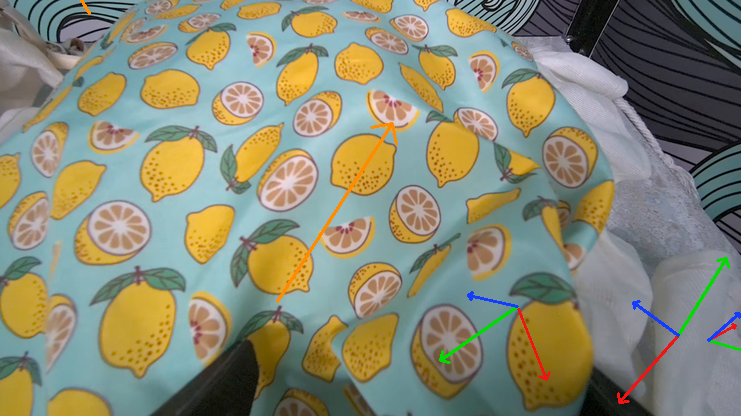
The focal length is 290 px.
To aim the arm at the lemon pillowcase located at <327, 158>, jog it 2.6 cm left and 5.1 cm up.
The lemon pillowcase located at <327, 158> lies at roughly 10.4 cm from the camera.
